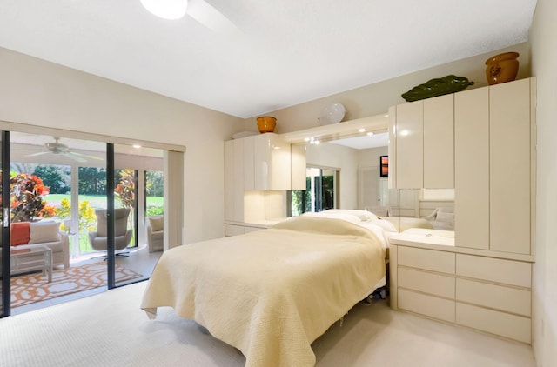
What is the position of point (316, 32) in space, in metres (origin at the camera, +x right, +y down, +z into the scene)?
(0.32, -1.27, 2.08)

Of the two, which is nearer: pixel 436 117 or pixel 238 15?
pixel 238 15

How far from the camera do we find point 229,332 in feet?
5.11

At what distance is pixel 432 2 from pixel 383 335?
2562mm

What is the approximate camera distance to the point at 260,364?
1277 mm

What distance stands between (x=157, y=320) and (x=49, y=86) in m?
2.61

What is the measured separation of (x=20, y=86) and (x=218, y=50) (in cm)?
196

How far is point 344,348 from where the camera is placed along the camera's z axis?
1881 mm

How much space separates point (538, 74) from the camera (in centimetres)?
177

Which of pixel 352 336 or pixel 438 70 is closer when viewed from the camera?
pixel 352 336

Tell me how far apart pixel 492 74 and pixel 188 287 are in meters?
3.05

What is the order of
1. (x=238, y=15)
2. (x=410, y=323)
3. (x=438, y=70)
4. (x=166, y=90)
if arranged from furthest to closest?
(x=166, y=90) → (x=438, y=70) → (x=410, y=323) → (x=238, y=15)

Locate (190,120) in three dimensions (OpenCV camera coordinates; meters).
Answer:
(-1.34, -0.96, 3.75)

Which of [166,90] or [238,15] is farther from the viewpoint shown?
[166,90]

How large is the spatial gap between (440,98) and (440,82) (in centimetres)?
21

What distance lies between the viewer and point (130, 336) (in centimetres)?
204

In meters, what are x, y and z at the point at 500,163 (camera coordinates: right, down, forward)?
(1.78, -0.16, 1.98)

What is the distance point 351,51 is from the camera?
2375 millimetres

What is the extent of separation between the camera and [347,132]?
3.29m

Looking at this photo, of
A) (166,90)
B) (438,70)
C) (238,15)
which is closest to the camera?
(238,15)

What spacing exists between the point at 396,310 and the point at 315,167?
2.09 m

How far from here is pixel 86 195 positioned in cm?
295

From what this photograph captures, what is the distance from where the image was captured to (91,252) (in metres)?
3.09
